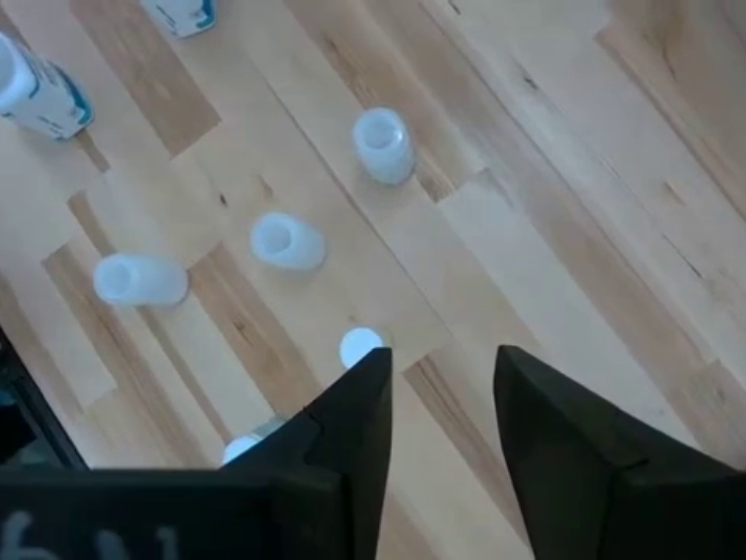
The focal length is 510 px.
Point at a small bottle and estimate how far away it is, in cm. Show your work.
Position in the image: (383, 145)
Edge pixels: (356, 153), (409, 140)
Span in pixels = √((409 − 356)² + (153 − 140)²) = 55 px
Actual span ≈ 3.2 cm
Distance = focal length × actual span ÷ span in pixels = 510 × 3.2 ÷ 55 = 29.7 cm
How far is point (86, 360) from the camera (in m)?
0.376
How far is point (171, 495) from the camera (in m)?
0.034
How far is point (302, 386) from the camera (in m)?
0.358
